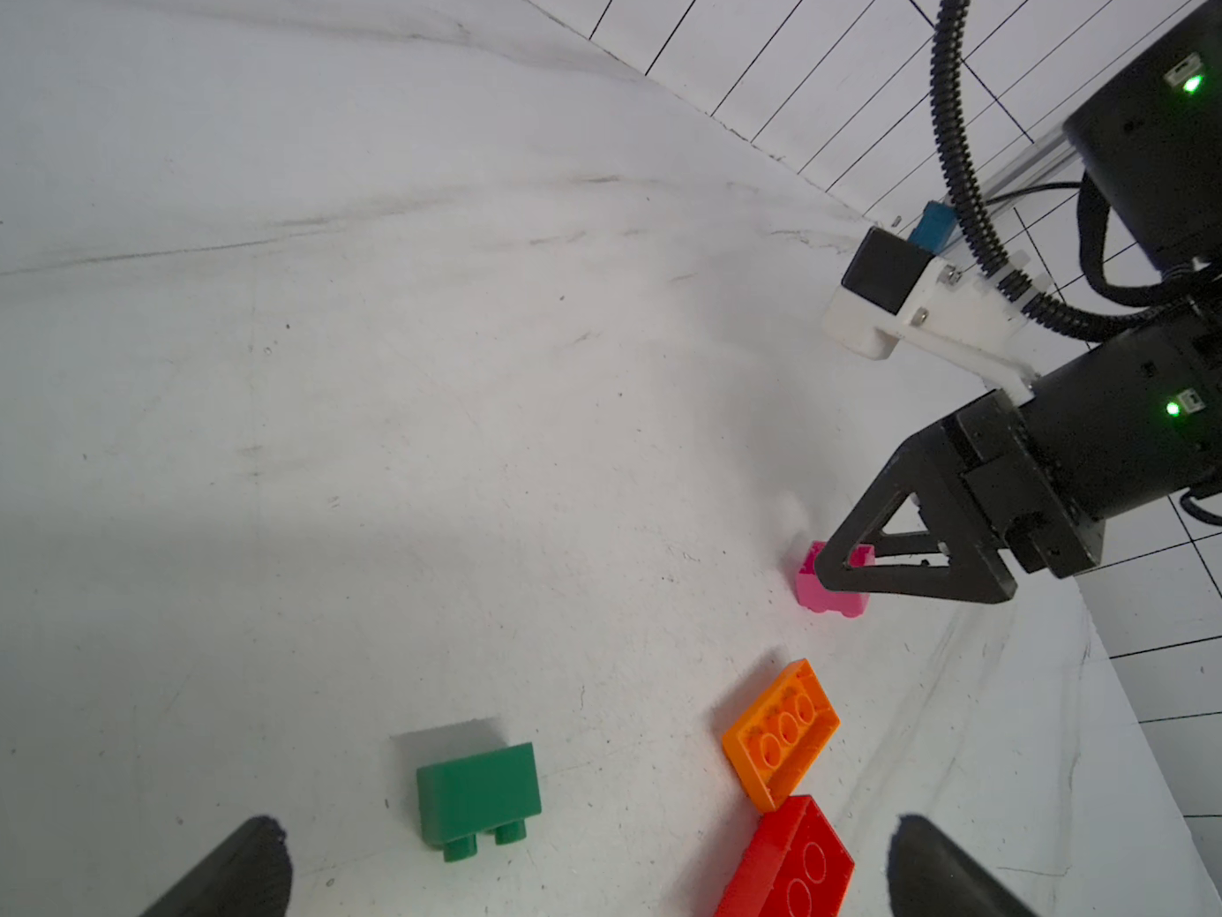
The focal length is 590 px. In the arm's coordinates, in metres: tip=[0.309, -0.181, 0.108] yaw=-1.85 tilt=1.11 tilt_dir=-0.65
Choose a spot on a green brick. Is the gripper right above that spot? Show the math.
Green brick: at (479, 792)
Going straight down, the gripper lands at: (382, 855)
Error right in the image ≈ 0.021 m
Error up in the image ≈ 0.014 m
Image right, in the arm's axes = (cos(yaw), sin(yaw)) = (cos(-1.85), sin(-1.85)) = (-0.276, -0.961)
Image up, in the arm's axes = (-sin(yaw), cos(yaw)) = (0.961, -0.276)
Move = error right × image right + error up × image up = 0.021 × (-0.276, -0.961) + 0.014 × (0.961, -0.276) = (0.008, -0.024) m
Target = tip + move = (0.309, -0.181) + (0.008, -0.024) = (0.317, -0.205) m
Distance to move = √(0.008² + (-0.024)²) = 0.025 m
Lined up (within 0.02 m)? 0.025 ≥ 0.02, so no
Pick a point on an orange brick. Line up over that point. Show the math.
Orange brick: at (774, 744)
Going straight down, the gripper lands at: (382, 855)
Error right in the image ≈ 0.155 m
Error up in the image ≈ 0.039 m
Image right, in the arm's axes = (cos(yaw), sin(yaw)) = (cos(-1.85), sin(-1.85)) = (-0.276, -0.961)
Image up, in the arm's axes = (-sin(yaw), cos(yaw)) = (0.961, -0.276)
Move = error right × image right + error up × image up = 0.155 × (-0.276, -0.961) + 0.039 × (0.961, -0.276) = (-0.005, -0.160) m
Target = tip + move = (0.309, -0.181) + (-0.005, -0.160) = (0.304, -0.341) m
Distance to move = √((-0.005)² + (-0.160)²) = 0.160 m
Lined up before moving (within 0.02 m)? 0.160 ≥ 0.02, so no
